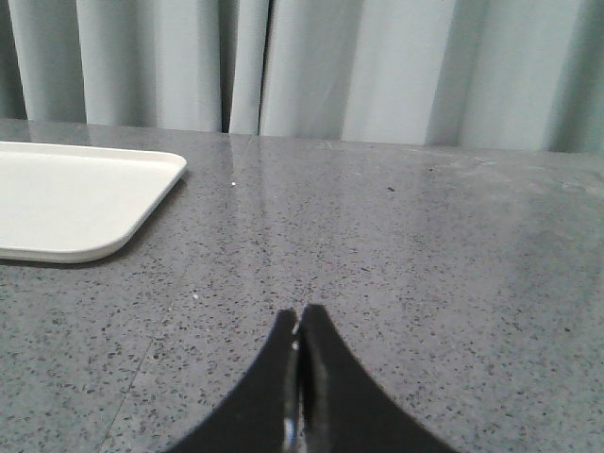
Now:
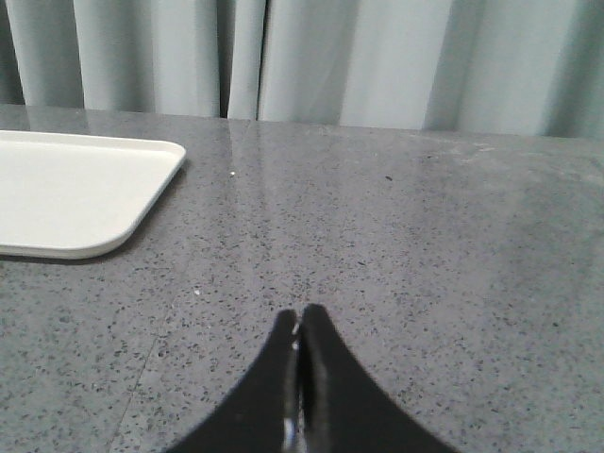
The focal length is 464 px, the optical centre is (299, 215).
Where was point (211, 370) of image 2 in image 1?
[209, 372]
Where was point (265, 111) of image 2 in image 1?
[266, 126]
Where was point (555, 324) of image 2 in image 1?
[567, 329]
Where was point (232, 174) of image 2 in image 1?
[233, 184]
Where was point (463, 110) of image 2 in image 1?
[464, 126]
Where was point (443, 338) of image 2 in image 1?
[451, 342]
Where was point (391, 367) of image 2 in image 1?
[397, 371]
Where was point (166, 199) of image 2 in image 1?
[166, 207]
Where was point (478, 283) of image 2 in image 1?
[486, 289]
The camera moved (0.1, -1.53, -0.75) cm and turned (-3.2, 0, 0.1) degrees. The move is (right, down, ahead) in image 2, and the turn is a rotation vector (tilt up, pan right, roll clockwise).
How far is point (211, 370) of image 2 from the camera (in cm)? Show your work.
Match in image 1: (209, 372)
Lens distortion: small
Corrected for the turn = (209, 372) rotated by (3.2, 0, -0.1) degrees = (211, 344)
Disparity in y = 344 − 370 = -26 px
Pixels from centre = 344 − 215 = 129 px
Depth = (focal length × move down − pixels from centre × move ahead) / disparity = (464 × (-1.53) − 129 × (-0.75)) / (-26) = (-709.92 − (-96.75)) / (-26) = -613.17 / (-26) = 23.6 cm
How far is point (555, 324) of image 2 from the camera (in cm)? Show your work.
Match in image 1: (567, 329)
Lens distortion: small
Corrected for the turn = (567, 329) rotated by (3.2, 0, -0.1) degrees = (564, 301)
Disparity in y = 301 − 324 = -23 px
Pixels from centre = 301 − 215 = 86 px
Depth = (focal length × move down − pixels from centre × move ahead) / disparity = (464 × (-1.53) − 86 × (-0.75)) / (-23) = (-709.92 − (-64.5)) / (-23) = -645.42 / (-23) = 28.1 cm
